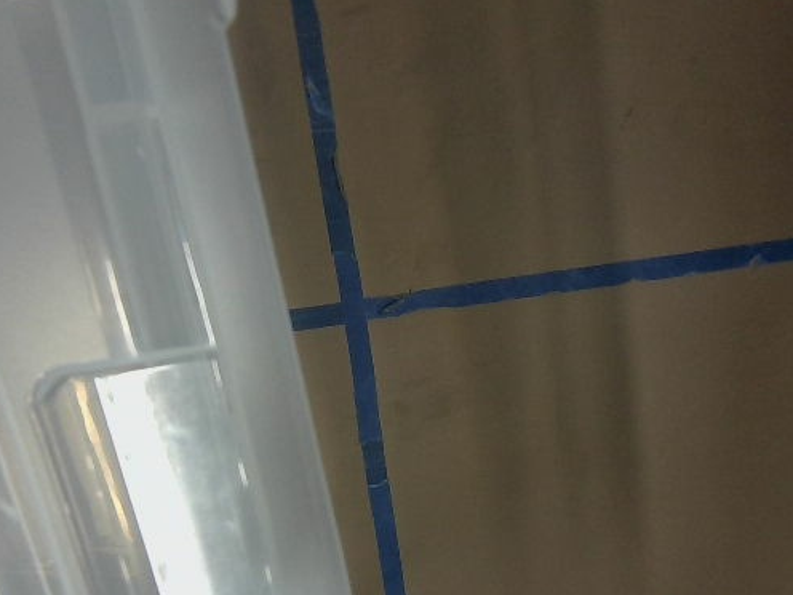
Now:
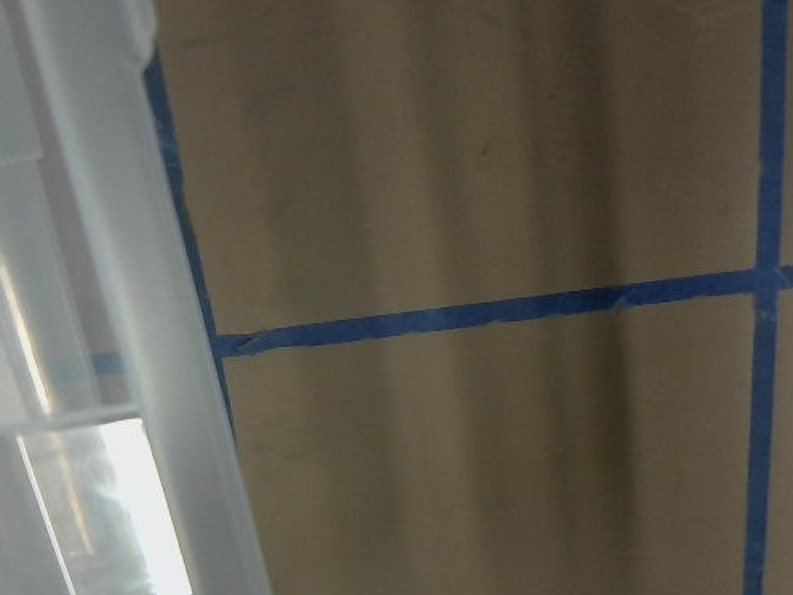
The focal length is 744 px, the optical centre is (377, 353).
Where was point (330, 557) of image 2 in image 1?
[462, 518]
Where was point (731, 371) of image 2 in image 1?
out of view
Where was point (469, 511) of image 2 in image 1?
[600, 470]
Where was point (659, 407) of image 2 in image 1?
[790, 364]
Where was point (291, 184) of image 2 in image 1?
[441, 148]
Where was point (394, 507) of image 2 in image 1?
[527, 468]
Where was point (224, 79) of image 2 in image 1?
[381, 46]
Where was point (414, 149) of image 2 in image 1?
[561, 112]
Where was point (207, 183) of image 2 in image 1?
[360, 147]
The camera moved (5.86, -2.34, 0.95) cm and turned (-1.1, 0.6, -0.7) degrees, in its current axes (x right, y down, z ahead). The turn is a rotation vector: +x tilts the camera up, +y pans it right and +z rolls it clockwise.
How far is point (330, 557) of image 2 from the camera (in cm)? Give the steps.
Same point in image 1: (462, 518)
Lens distortion: small
Corrected for the turn = (462, 518) rotated by (1.1, -0.6, 0.7) degrees = (452, 504)
Disparity in x = 452 − 330 = 122 px
Pixels from centre = 452 − 377 = 75 px
Depth = (focal length × move right − pixels from centre × move ahead) ÷ disparity = (744 × 5.86 − 75 × 0.95) ÷ 122 = (4359.84 − 71.25) ÷ 122 = 4288.59 ÷ 122 = 35.2 cm
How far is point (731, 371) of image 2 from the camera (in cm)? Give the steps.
Same point in image 1: out of view, so can't triangulate
Depth by eye ≈ 32.5 cm
